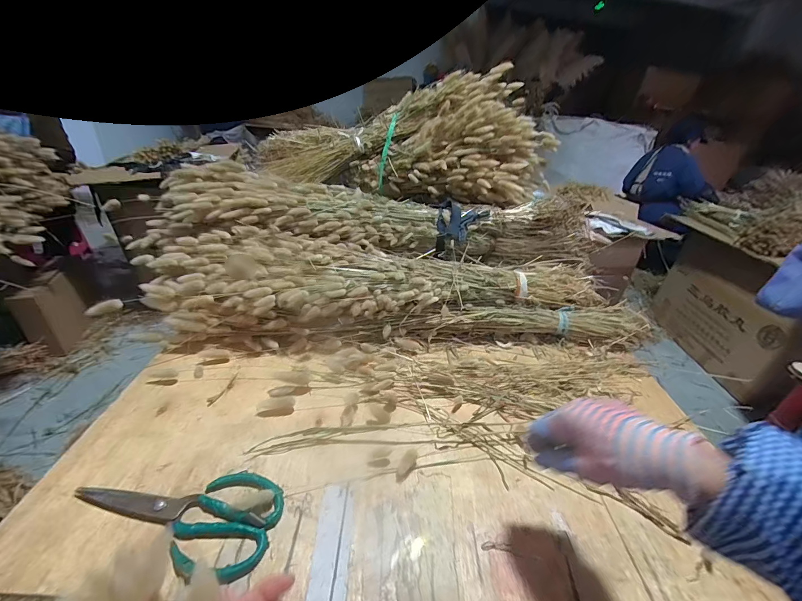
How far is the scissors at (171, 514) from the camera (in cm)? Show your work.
Opposite edges: (82, 501), (274, 482)
Physical size parallel to the image plane: about 21.6 cm
Apparent size = sqrt((274 - 82)^2 + (501 - 482)^2) = 193 px
Focal length: about 350 px
Depth = focal length * physical size / apparent size = 350 * 21.6 / 193 = 39.2 cm
